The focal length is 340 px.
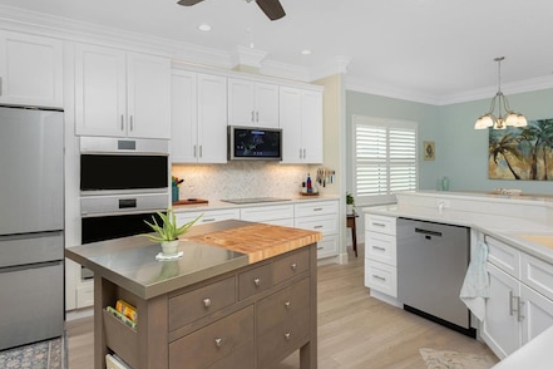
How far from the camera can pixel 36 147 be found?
8.74 ft

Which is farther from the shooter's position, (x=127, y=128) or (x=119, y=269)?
(x=127, y=128)

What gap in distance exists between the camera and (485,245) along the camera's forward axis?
2608 mm

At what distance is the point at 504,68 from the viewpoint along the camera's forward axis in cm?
513

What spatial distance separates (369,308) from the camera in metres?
3.44

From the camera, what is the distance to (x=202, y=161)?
4033mm

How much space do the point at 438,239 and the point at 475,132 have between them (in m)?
4.60

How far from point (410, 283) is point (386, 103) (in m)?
3.96

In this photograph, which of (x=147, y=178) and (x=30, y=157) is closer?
(x=30, y=157)

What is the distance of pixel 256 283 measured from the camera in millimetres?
1871

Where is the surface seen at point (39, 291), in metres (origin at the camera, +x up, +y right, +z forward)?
(-0.87, -1.94, 2.72)

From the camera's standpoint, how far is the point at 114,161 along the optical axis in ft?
10.5

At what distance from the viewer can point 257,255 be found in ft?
5.70

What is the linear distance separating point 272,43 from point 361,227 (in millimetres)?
3514

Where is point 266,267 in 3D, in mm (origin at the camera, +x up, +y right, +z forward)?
(-468, -63, 1949)

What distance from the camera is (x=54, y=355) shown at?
2.57m

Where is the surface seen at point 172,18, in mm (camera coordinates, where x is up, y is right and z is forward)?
(1664, -1044, 3198)

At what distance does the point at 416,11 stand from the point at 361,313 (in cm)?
294

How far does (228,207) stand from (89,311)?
5.60ft

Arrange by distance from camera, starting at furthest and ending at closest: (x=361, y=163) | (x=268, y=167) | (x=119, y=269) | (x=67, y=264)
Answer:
(x=361, y=163) > (x=268, y=167) > (x=67, y=264) > (x=119, y=269)

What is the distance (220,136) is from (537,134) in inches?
212

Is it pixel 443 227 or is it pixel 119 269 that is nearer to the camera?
pixel 119 269

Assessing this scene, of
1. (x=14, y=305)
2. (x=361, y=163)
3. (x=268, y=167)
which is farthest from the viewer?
(x=361, y=163)
